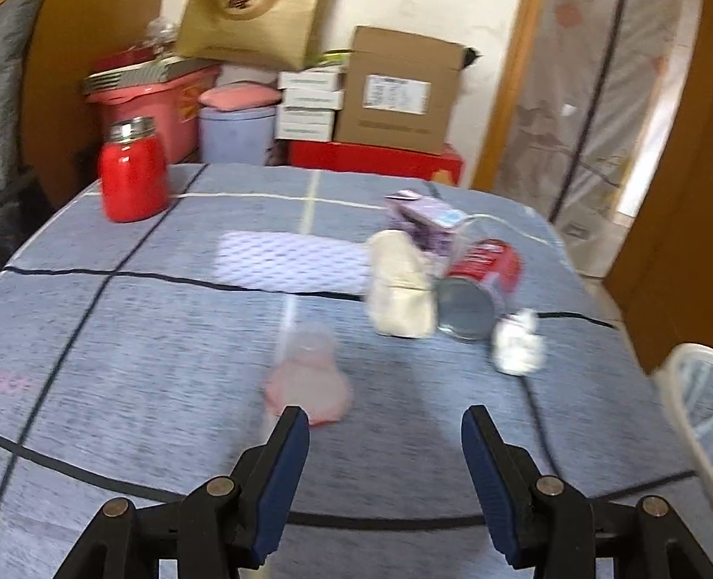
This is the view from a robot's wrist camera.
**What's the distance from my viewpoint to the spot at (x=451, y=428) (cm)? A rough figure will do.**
Roughly 19 cm.

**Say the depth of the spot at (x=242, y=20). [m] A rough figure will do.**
Roughly 0.57 m.

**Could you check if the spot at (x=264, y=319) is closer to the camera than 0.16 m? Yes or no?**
No.

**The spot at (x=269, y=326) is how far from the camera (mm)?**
Roughly 241 mm.

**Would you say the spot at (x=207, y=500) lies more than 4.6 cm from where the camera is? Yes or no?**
Yes.

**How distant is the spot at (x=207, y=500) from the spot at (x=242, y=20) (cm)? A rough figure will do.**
Roughly 79 cm.

